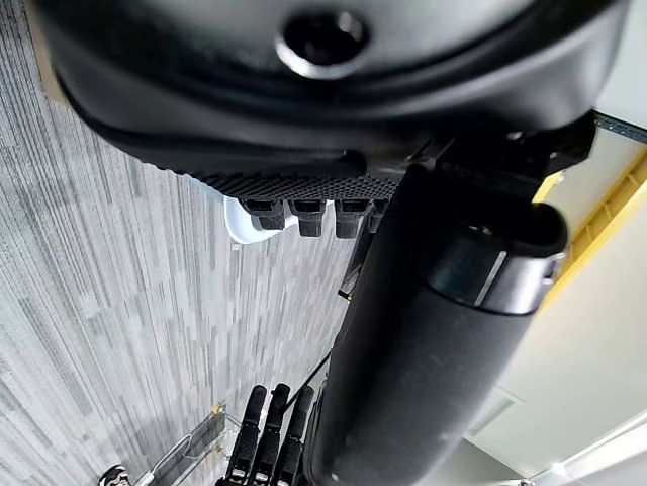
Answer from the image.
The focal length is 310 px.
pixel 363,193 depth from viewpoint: 10.7 centimetres
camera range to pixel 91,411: 94.0 centimetres
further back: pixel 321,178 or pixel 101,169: Pixel 101,169
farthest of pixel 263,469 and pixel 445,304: Pixel 263,469
